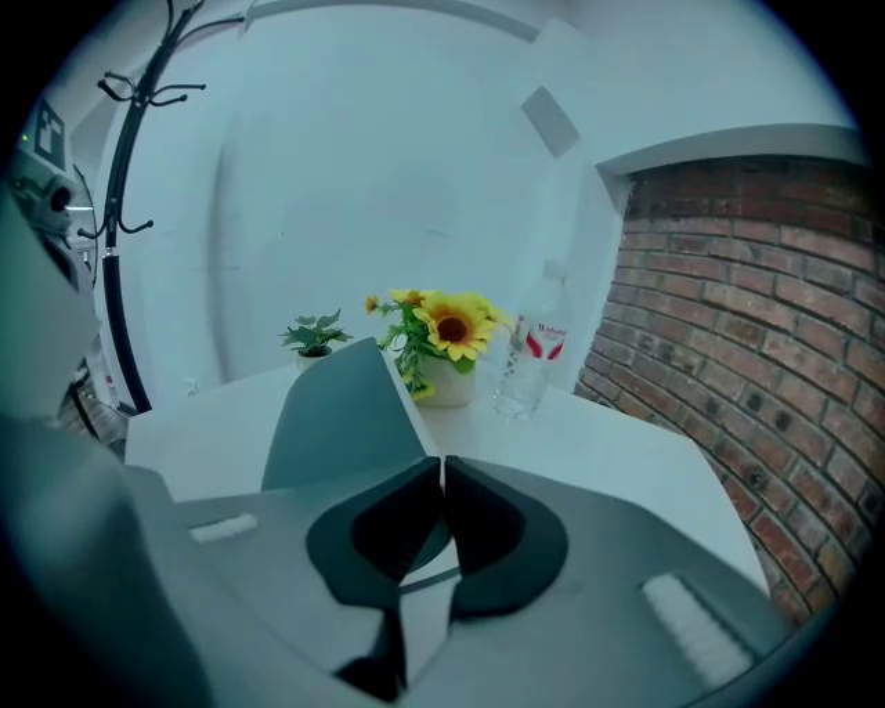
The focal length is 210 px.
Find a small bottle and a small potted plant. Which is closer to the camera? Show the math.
Small bottle: pixel (545, 313), depth: about 23.1 cm
Small potted plant: pixel (314, 332), depth: about 28.5 cm
Depths: 23.1 < 28.5
Answer: small bottle
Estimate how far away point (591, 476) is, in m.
0.21
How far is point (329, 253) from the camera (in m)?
0.57
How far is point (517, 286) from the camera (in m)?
0.70
